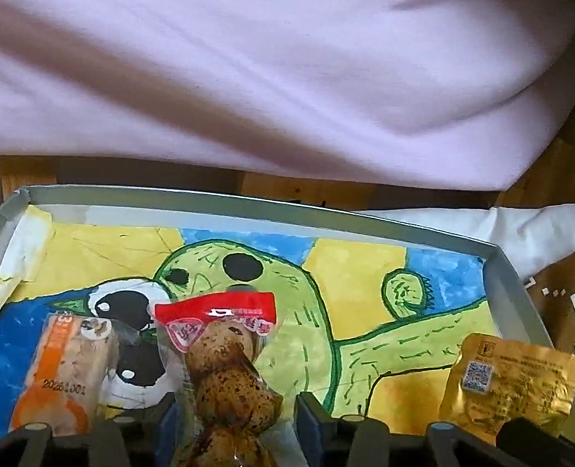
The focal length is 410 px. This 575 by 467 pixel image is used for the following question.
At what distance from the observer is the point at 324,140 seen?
0.884 ft

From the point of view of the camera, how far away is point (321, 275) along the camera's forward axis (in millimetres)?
254

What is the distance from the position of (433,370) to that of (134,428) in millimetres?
178

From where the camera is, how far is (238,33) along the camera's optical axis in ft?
0.791

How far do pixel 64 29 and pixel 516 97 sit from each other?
1.237 feet

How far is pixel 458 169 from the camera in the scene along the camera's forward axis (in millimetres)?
322

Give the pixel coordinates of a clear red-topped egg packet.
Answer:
(230, 389)

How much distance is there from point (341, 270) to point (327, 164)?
76 mm

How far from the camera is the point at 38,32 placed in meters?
0.182

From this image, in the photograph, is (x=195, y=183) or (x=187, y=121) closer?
(x=187, y=121)

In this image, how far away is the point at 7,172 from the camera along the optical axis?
9.61 inches

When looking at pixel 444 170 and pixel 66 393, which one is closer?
pixel 66 393

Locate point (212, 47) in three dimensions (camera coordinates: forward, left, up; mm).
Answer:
(231, 43, 117)

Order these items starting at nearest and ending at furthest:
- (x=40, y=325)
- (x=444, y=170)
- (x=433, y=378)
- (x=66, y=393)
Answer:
(x=66, y=393) → (x=40, y=325) → (x=433, y=378) → (x=444, y=170)

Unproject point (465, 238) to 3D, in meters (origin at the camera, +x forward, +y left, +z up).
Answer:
(0.280, -0.131, 0.000)

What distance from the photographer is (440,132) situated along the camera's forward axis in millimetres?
314

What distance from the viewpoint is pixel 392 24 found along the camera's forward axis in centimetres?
28.8

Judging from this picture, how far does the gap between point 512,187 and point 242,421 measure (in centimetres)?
35.0
